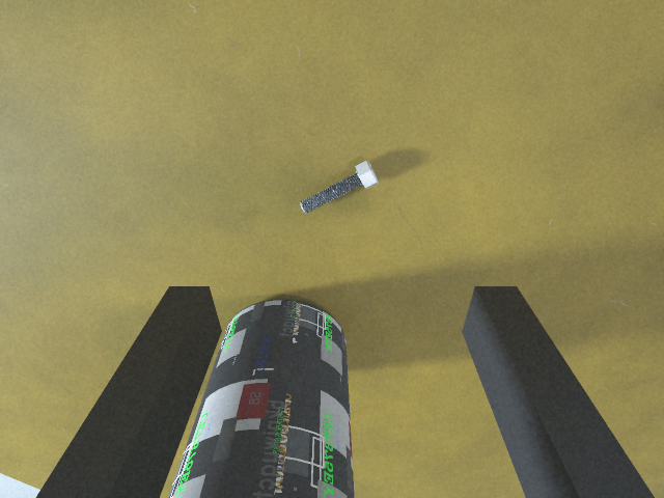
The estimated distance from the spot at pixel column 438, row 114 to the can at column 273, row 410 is 123 mm.
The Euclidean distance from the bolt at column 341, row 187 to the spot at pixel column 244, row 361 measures 81 mm.
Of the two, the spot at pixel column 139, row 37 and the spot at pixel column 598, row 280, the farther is the spot at pixel column 598, row 280.
